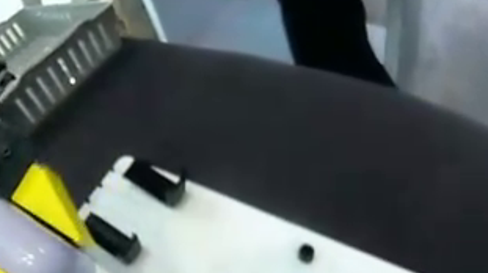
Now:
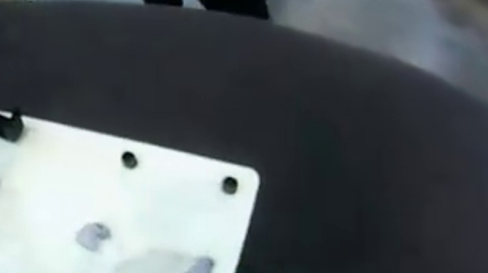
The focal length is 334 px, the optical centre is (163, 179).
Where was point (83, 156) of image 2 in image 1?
[256, 240]
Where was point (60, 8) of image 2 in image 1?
[222, 61]
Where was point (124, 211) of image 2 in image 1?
out of view
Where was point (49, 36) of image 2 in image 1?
[212, 92]
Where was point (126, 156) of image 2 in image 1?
[304, 248]
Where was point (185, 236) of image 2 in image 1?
out of view
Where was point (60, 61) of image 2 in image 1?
[227, 123]
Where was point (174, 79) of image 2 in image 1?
[354, 165]
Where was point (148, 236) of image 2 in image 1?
out of view
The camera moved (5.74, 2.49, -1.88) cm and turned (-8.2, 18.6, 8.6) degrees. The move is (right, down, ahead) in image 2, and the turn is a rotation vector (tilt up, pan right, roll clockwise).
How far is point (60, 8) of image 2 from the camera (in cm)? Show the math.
Match in image 1: (222, 61)
Lens distortion: too large to triangulate
Depth ≈ 37.5 cm
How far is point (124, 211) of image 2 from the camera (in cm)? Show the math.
Match in image 1: out of view, so can't triangulate
Depth ≈ 24.7 cm
